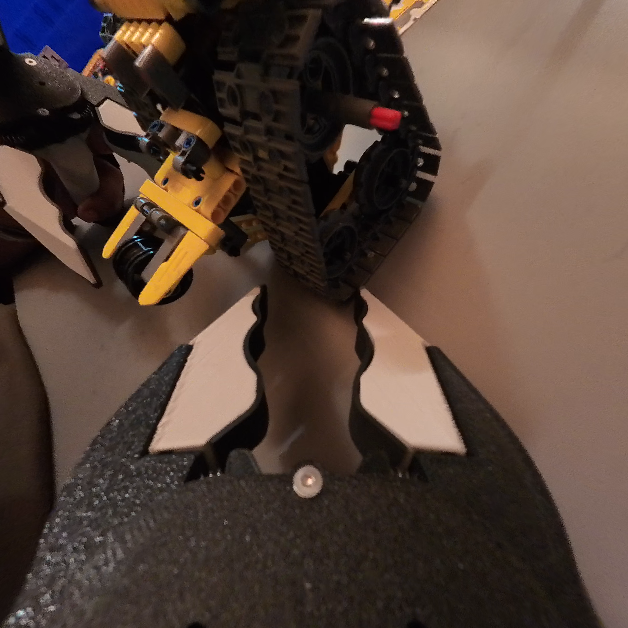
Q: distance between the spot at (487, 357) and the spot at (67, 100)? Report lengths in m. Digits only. 0.31
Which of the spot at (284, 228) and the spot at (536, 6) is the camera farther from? spot at (536, 6)
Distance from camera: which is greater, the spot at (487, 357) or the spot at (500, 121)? spot at (500, 121)
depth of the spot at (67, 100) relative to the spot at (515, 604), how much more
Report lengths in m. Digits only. 0.14
